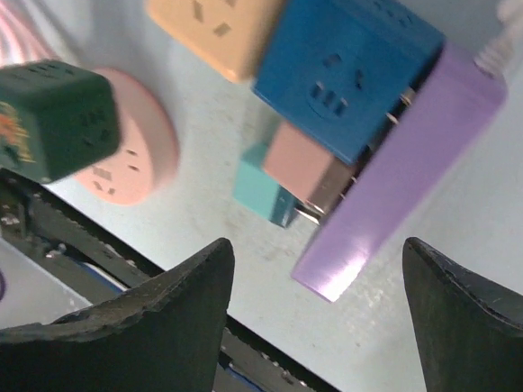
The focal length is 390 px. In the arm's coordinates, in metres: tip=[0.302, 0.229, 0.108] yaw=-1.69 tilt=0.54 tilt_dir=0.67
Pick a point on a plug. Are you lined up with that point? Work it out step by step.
Plug: at (353, 48)
Where the gripper would land: (358, 187)
Gap right in the image ≈ -0.001 m
Gap up in the image ≈ 0.065 m
Image right, in the arm's axes = (cos(yaw), sin(yaw)) = (cos(-1.69), sin(-1.69)) = (-0.119, -0.993)
Image up, in the arm's axes = (-sin(yaw), cos(yaw)) = (0.993, -0.119)
Move = gap right × image right + gap up × image up = -0.001 × (-0.119, -0.993) + 0.065 × (0.993, -0.119) = (0.065, -0.007) m
Target = tip + move = (0.302, 0.229) + (0.065, -0.007) = (0.367, 0.222) m
Length of the move = √(0.065² + (-0.007)²) = 0.065 m
Lined up (within 0.02 m)? 0.065 ≥ 0.02, so no
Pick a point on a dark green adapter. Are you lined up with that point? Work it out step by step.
Dark green adapter: at (40, 104)
Where the gripper would land: (358, 187)
Gap right in the image ≈ -0.171 m
Gap up in the image ≈ 0.034 m
Image right, in the arm's axes = (cos(yaw), sin(yaw)) = (cos(-1.69), sin(-1.69)) = (-0.119, -0.993)
Image up, in the arm's axes = (-sin(yaw), cos(yaw)) = (0.993, -0.119)
Move = gap right × image right + gap up × image up = -0.171 × (-0.119, -0.993) + 0.034 × (0.993, -0.119) = (0.054, 0.166) m
Target = tip + move = (0.302, 0.229) + (0.054, 0.166) = (0.356, 0.395) m
Length of the move = √(0.054² + 0.166²) = 0.175 m
Lined up (within 0.02 m)? 0.175 ≥ 0.02, so no
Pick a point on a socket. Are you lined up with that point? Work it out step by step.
Socket: at (125, 177)
Where the gripper would land: (358, 187)
Gap right in the image ≈ -0.187 m
Gap up in the image ≈ -0.036 m (measured in the arm's xy plane; from this camera angle, the point appears above the landing spot)
Image right, in the arm's axes = (cos(yaw), sin(yaw)) = (cos(-1.69), sin(-1.69)) = (-0.119, -0.993)
Image up, in the arm's axes = (-sin(yaw), cos(yaw)) = (0.993, -0.119)
Move = gap right × image right + gap up × image up = -0.187 × (-0.119, -0.993) + (-0.036) × (0.993, -0.119) = (-0.013, 0.190) m
Target = tip + move = (0.302, 0.229) + (-0.013, 0.190) = (0.289, 0.419) m
Length of the move = √((-0.013)² + 0.190²) = 0.190 m
Lined up (within 0.02 m)? 0.190 ≥ 0.02, so no
